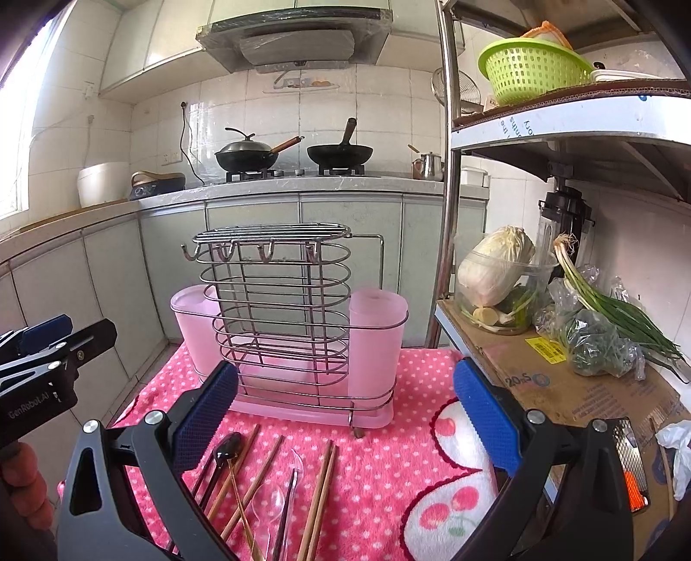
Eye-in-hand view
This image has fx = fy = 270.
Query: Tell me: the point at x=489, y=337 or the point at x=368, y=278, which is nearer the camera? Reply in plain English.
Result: the point at x=489, y=337
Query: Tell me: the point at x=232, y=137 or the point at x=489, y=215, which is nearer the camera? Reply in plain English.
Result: the point at x=489, y=215
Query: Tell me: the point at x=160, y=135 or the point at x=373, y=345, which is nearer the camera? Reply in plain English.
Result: the point at x=373, y=345
